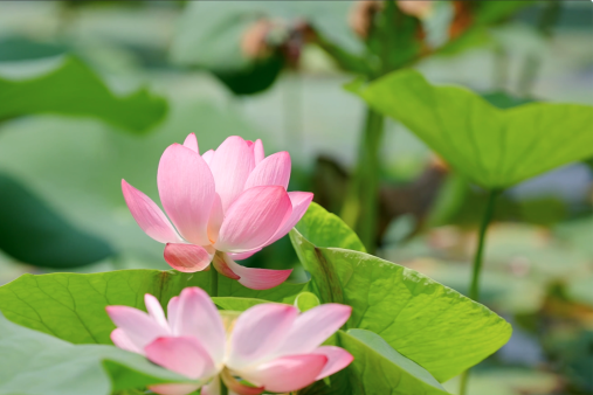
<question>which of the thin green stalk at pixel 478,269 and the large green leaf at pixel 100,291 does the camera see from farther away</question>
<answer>Comparing the thin green stalk at pixel 478,269 with the large green leaf at pixel 100,291, the object at greater depth is the thin green stalk.</answer>
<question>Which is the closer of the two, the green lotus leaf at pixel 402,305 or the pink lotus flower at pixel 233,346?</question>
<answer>Looking at the green lotus leaf at pixel 402,305 and the pink lotus flower at pixel 233,346, what sits nearer the lens is the pink lotus flower.</answer>
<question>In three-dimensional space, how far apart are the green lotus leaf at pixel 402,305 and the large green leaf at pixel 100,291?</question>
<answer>Measured in 3D, the distance from the green lotus leaf at pixel 402,305 to the large green leaf at pixel 100,291 is 23.2 cm.</answer>
